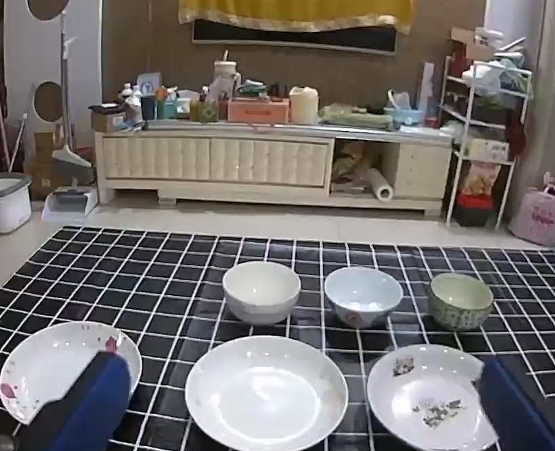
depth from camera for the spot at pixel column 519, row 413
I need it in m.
0.084 m
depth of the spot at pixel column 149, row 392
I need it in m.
0.449 m
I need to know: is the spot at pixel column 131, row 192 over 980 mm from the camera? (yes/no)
yes
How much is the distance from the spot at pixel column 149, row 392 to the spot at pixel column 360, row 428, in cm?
24.7 cm
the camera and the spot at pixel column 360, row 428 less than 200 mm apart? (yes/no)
no
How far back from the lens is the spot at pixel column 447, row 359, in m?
0.480 m
